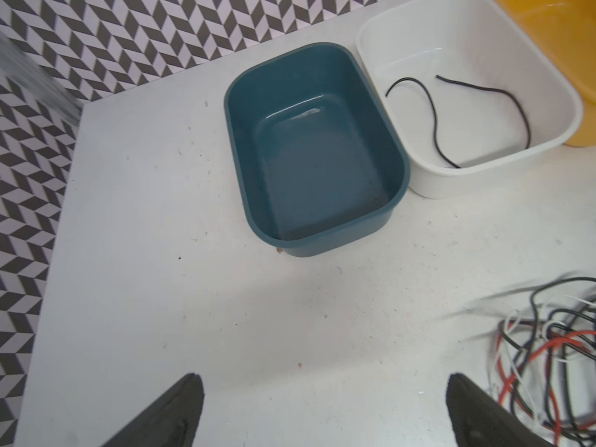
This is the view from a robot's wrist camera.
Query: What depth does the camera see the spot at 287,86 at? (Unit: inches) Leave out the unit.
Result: 14.5
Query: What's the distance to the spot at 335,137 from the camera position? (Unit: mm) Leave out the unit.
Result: 341
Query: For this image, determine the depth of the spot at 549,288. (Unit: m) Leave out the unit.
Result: 0.211
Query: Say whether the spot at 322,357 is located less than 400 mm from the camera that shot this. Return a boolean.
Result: true
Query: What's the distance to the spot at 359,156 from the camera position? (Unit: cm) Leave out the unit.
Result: 31.9
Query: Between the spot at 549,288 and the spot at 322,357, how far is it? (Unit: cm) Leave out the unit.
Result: 22.4
